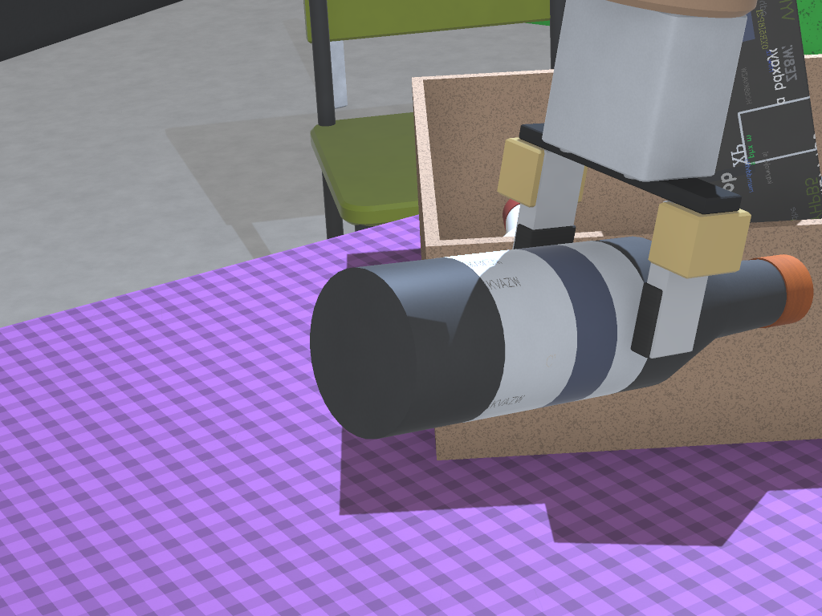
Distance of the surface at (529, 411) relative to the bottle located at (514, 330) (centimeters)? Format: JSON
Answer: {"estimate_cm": 29.3}
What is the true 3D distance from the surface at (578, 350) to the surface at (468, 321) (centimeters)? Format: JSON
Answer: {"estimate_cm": 5.3}
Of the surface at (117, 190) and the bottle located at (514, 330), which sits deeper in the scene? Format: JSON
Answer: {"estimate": "surface at (117, 190)"}
